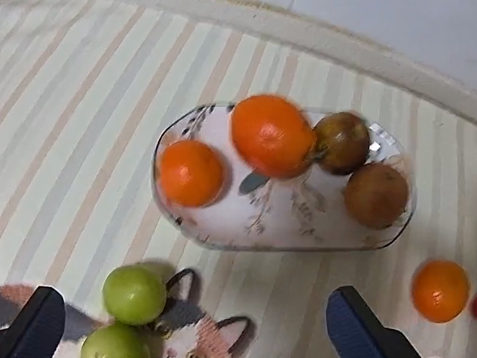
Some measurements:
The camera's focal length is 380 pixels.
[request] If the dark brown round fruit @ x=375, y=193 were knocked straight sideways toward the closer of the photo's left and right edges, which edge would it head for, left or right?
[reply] right
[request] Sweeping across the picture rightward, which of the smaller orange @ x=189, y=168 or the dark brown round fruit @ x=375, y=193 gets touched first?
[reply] the smaller orange
